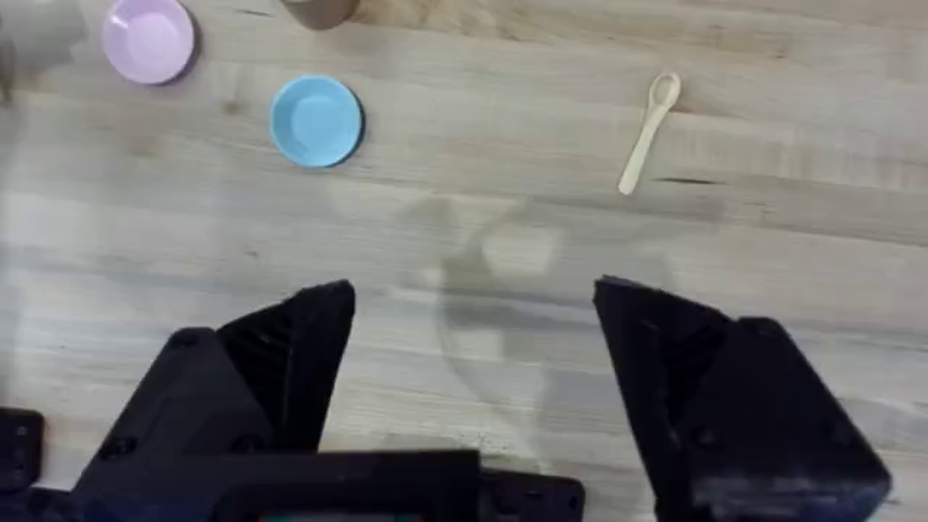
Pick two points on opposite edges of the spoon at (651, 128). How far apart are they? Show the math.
Physical size ≈ 11.0 cm
Edge pixels: (630, 193), (671, 72)
Size in pixels = √((671 - 630)² + (193 - 72)²) = 128 px
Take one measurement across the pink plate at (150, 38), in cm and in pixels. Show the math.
Physical size ≈ 7.8 cm
Edge pixels: (103, 42), (193, 42)
Size in pixels = 193 - 103 = 90 px
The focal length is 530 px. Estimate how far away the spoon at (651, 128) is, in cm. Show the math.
Depth = focal length · physical size / size in pixels = 530 · 11.0 / 128 = 45.5 cm
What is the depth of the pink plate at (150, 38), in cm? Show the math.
Depth = focal length · physical size / size in pixels = 530 · 7.8 / 90 = 45.9 cm
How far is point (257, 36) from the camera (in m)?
0.464
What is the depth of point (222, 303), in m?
0.477
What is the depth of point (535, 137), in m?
0.464
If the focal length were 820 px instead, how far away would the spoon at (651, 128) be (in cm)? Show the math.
Depth = focal length · physical size / size in pixels = 820 · 11.0 / 128 = 70.5 cm
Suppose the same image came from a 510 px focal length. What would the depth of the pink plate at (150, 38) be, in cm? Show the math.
Depth = focal length · physical size / size in pixels = 510 · 7.8 / 90 = 44.2 cm
